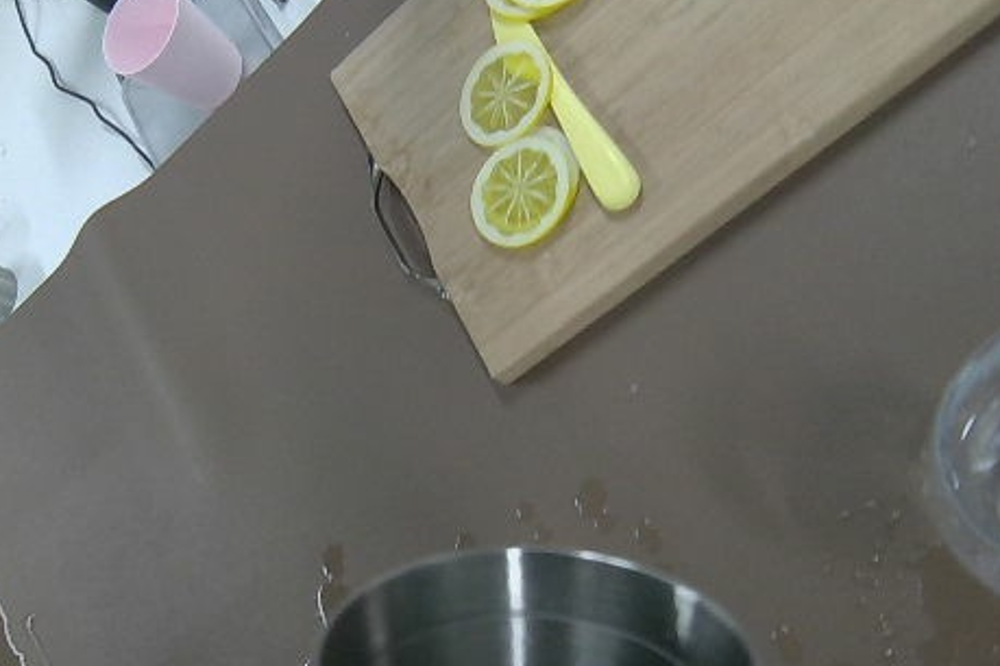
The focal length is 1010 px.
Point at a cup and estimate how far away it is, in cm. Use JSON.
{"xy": [162, 42], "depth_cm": 71.5}
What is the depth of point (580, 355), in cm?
51.8
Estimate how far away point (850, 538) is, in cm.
43.6
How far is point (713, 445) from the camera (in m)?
0.47
